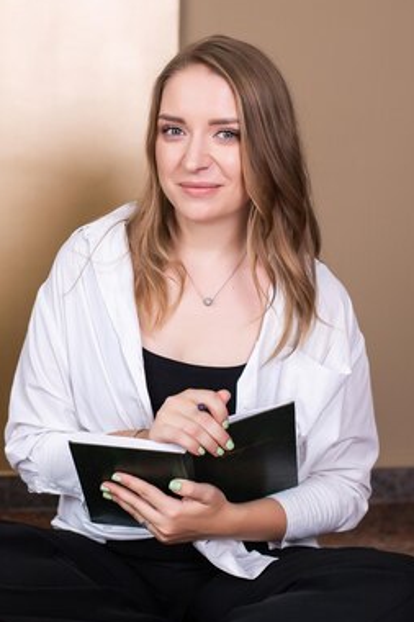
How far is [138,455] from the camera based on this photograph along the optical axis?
2.10 metres

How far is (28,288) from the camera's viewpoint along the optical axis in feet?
12.5

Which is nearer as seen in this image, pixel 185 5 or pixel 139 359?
pixel 139 359

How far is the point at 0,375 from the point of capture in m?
3.83

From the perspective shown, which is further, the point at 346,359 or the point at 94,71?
the point at 94,71

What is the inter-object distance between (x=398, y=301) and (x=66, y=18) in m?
1.30

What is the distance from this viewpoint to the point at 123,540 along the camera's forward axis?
243 centimetres

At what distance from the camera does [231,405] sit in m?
2.43

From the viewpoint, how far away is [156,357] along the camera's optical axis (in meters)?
2.46

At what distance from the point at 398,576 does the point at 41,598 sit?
1.93ft

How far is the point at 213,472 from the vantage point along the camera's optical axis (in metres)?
2.22

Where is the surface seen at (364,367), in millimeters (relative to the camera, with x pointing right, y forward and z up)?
(291, 2509, -105)

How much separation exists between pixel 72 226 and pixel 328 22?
95 cm

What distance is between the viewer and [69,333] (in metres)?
2.47

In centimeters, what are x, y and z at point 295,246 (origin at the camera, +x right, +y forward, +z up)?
(17, 256, 12)

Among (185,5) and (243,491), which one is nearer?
(243,491)

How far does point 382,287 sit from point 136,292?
5.45 ft

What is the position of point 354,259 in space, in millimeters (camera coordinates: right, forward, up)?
(440, 4041, 154)

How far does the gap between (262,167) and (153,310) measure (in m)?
0.34

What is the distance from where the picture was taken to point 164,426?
85.1 inches

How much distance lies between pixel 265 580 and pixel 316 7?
2068 mm
